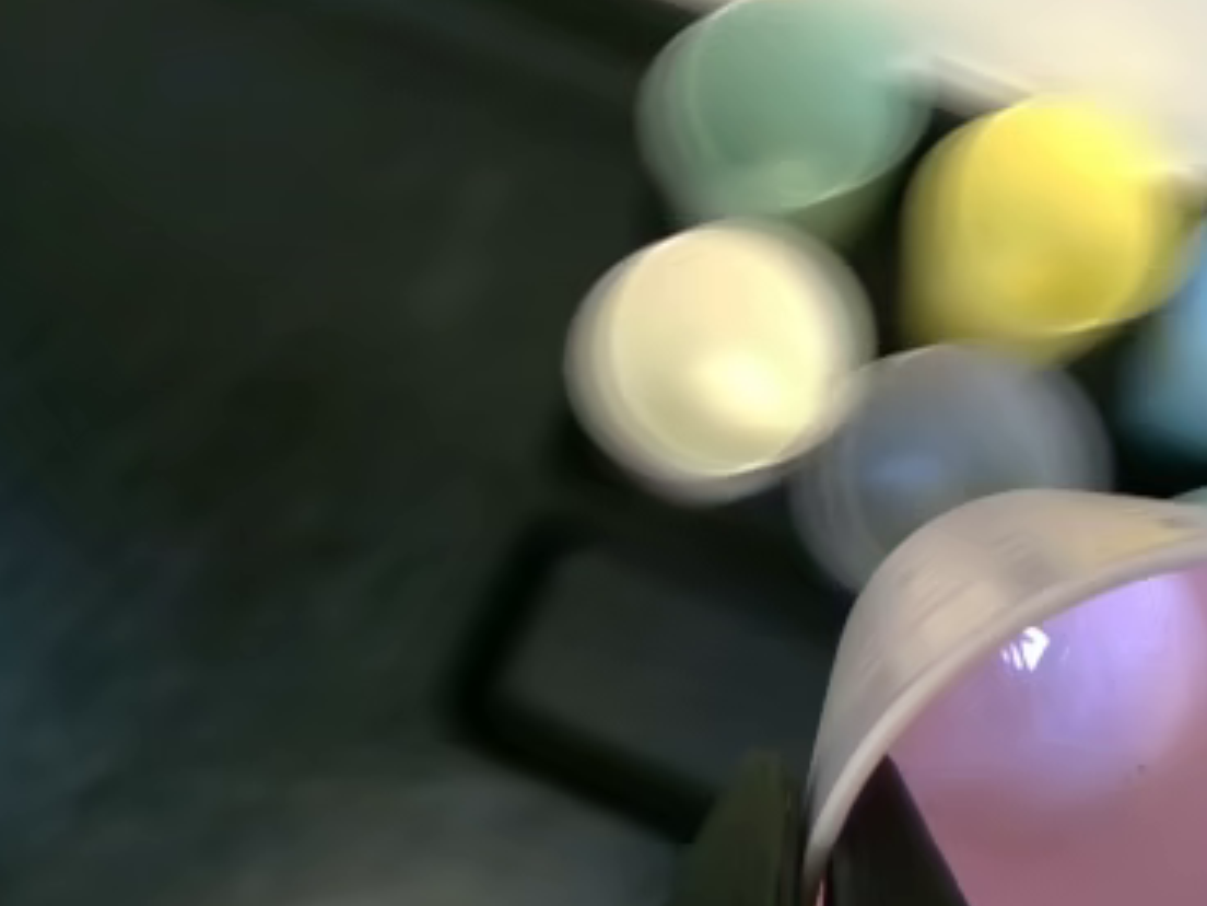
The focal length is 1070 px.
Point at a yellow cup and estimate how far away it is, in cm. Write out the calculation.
Position in the image: (1047, 208)
Edge pixels: (906, 225), (1181, 233)
Span in pixels = √((1181 − 906)² + (233 − 225)²) = 275 px
Real span ≈ 8.8 cm
Depth = focal length × real span / span in pixels = 1070 × 8.8 / 275 = 34.2 cm
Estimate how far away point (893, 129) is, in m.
0.345
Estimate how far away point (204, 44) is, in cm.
42.8
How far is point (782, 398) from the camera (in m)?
0.318
